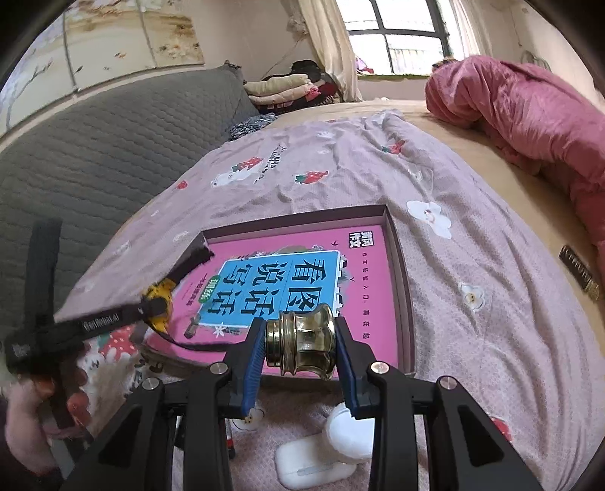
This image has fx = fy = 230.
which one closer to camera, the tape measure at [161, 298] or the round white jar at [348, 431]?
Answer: The round white jar is closer.
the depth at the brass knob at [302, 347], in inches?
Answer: I'd say 4.0 in.
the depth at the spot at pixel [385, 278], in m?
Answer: 0.231 m or so.
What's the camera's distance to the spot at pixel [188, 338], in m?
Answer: Close to 0.239 m.
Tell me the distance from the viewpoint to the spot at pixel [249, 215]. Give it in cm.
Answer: Roughly 42.5 cm.
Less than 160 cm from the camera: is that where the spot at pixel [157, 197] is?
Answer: Yes.
